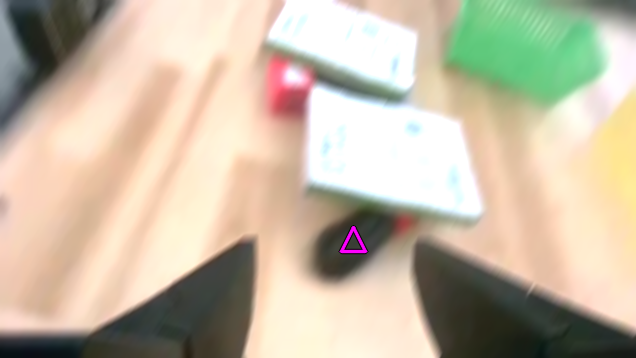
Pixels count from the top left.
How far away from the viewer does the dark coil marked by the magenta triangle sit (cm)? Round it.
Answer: 24 centimeters.
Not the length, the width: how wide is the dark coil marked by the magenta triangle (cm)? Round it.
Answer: 3 centimeters.
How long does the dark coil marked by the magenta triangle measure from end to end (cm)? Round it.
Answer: 6 centimeters.
